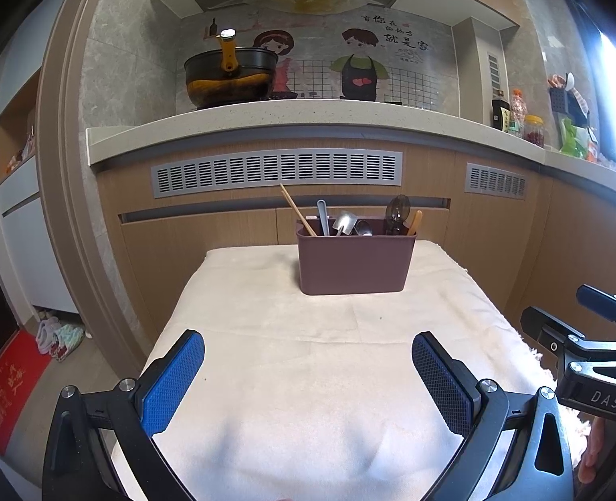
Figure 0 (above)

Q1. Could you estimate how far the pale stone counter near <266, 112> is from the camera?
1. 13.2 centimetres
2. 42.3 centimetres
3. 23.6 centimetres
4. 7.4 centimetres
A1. 2. 42.3 centimetres

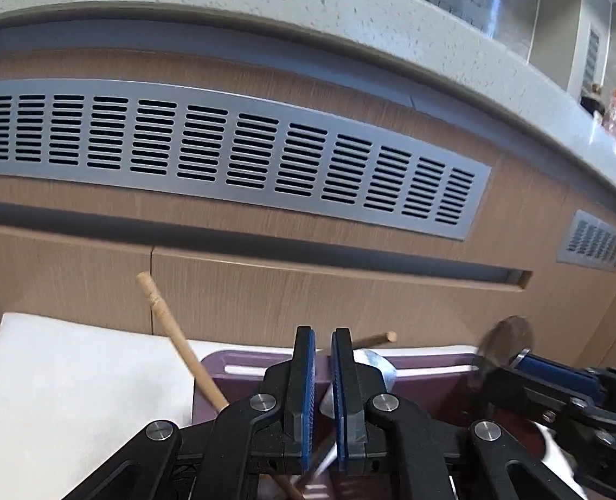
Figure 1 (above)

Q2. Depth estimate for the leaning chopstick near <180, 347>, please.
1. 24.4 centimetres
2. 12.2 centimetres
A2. 2. 12.2 centimetres

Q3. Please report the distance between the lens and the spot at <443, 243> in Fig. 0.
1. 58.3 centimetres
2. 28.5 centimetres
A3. 1. 58.3 centimetres

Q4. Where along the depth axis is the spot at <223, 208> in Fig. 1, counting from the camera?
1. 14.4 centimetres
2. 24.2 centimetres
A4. 2. 24.2 centimetres

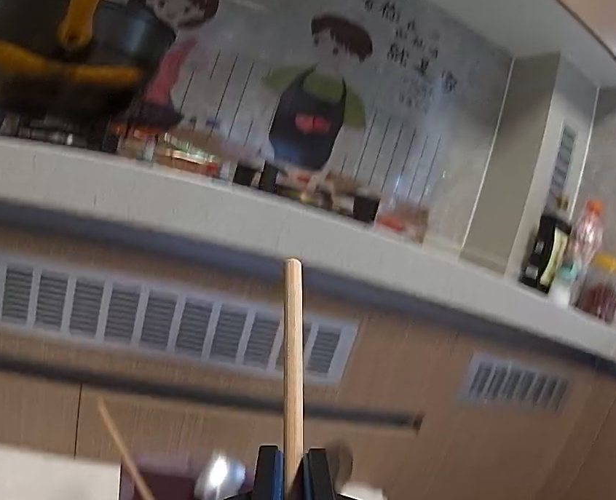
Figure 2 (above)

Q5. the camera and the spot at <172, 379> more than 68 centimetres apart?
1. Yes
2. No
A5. 2. No

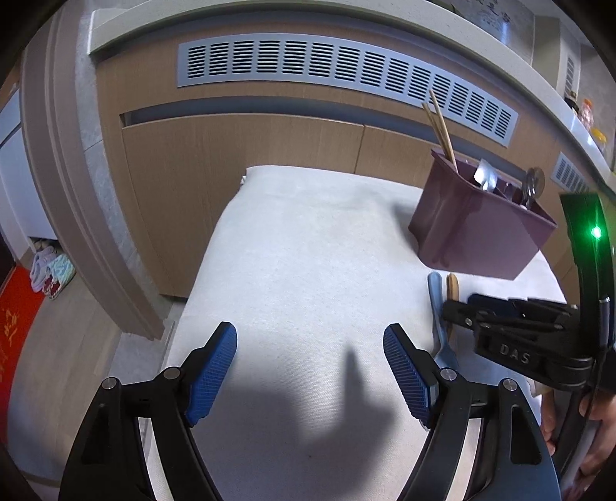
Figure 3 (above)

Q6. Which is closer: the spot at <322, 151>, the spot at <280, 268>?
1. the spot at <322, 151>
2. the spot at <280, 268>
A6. 2. the spot at <280, 268>

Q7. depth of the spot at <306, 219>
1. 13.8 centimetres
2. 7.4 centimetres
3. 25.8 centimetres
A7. 3. 25.8 centimetres

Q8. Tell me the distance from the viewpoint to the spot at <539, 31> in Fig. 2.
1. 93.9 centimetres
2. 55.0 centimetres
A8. 1. 93.9 centimetres

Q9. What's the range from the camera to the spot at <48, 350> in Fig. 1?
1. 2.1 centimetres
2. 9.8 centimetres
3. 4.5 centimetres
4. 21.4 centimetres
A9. 4. 21.4 centimetres

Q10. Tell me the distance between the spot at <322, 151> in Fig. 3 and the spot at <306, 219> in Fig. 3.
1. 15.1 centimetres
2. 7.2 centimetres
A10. 1. 15.1 centimetres

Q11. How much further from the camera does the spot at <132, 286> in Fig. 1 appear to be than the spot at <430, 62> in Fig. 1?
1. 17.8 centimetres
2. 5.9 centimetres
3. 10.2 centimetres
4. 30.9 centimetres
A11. 2. 5.9 centimetres

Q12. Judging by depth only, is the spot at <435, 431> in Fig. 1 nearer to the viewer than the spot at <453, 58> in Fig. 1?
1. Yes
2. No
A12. 1. Yes

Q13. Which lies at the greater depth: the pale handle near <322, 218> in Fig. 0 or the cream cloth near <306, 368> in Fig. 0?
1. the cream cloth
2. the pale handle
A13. 2. the pale handle

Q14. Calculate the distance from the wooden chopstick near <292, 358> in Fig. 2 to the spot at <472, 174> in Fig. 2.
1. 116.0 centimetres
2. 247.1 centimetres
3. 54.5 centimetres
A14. 1. 116.0 centimetres

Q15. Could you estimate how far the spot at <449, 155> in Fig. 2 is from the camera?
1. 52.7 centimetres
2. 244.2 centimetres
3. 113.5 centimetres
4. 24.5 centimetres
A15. 3. 113.5 centimetres

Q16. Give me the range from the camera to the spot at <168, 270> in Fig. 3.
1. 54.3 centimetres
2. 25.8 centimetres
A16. 1. 54.3 centimetres

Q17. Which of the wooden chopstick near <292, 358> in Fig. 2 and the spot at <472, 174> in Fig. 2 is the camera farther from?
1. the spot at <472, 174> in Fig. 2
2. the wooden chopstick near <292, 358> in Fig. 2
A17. 1. the spot at <472, 174> in Fig. 2

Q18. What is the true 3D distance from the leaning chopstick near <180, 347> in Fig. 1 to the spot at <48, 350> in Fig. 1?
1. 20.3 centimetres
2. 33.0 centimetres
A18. 1. 20.3 centimetres

